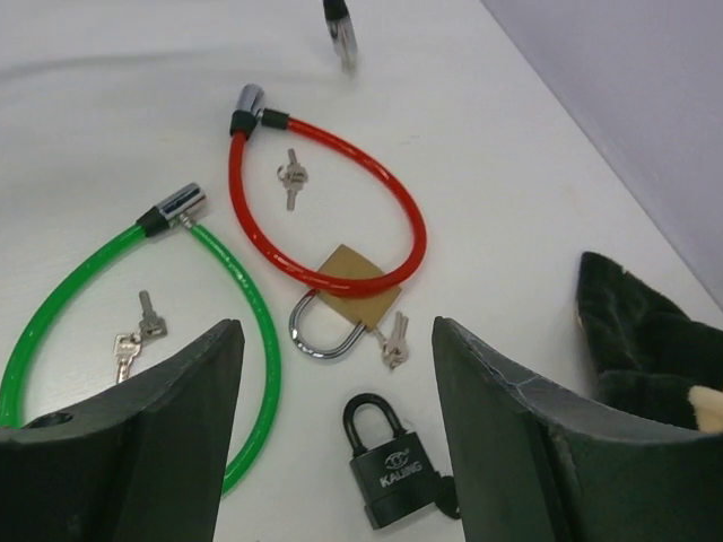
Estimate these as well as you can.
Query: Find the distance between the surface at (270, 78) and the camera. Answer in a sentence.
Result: The surface at (270, 78) has a depth from the camera of 52.3 cm.
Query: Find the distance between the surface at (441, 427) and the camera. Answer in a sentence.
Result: The surface at (441, 427) has a depth from the camera of 38.7 cm.
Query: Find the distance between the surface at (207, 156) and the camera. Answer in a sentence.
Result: The surface at (207, 156) has a depth from the camera of 45.1 cm.
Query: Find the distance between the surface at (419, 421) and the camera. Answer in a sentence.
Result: The surface at (419, 421) has a depth from the camera of 38.4 cm.
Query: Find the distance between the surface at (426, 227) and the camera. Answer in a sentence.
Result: The surface at (426, 227) has a depth from the camera of 48.3 cm.
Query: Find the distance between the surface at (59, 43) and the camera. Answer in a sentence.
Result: The surface at (59, 43) has a depth from the camera of 46.7 cm.
